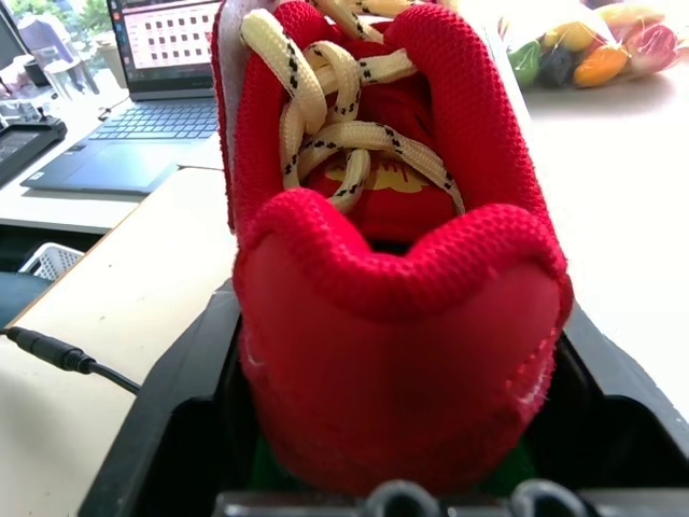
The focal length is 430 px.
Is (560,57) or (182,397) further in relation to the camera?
(560,57)

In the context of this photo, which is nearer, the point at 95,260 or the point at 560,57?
the point at 95,260

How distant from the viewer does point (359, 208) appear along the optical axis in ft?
0.257

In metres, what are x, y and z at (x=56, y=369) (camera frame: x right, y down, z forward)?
(-0.134, 0.051, 0.195)

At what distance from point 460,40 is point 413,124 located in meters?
0.015

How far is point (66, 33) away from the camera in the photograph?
651 millimetres

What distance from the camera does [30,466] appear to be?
162 millimetres

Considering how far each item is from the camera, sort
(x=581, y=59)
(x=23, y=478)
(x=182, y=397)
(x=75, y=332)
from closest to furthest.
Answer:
1. (x=182, y=397)
2. (x=23, y=478)
3. (x=75, y=332)
4. (x=581, y=59)

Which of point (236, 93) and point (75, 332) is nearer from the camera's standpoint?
point (236, 93)

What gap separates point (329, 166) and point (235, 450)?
50 millimetres

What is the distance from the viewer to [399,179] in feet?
0.250

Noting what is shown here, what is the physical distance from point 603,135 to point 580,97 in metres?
0.062

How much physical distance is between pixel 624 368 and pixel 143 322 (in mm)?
206

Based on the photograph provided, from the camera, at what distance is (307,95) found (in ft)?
0.229

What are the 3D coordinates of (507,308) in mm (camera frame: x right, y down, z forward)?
(21, 6, 55)

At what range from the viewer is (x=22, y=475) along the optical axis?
16.0 cm

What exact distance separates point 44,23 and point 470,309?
824mm

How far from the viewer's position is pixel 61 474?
0.158 m

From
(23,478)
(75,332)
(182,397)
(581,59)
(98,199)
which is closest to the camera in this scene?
(182,397)

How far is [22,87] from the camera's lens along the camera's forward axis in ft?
3.407

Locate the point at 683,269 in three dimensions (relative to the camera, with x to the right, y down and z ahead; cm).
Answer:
(17.5, 0.5, 21.7)

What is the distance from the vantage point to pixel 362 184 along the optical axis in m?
0.077

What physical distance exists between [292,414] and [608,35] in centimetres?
38.3
